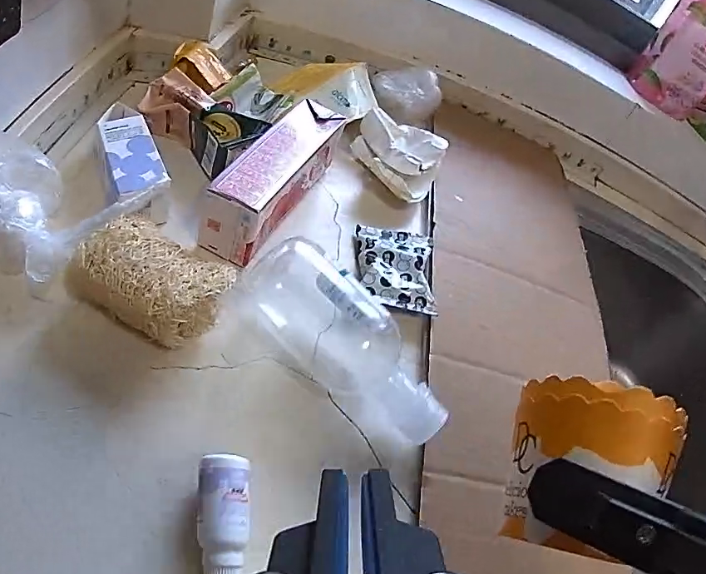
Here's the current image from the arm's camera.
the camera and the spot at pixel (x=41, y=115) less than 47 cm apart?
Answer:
yes
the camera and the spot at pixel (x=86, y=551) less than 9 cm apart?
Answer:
no
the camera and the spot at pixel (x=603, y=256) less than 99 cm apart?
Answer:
yes
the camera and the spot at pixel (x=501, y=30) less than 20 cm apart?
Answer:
no
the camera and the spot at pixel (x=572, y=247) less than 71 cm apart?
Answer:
yes
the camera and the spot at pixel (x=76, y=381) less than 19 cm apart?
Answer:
no
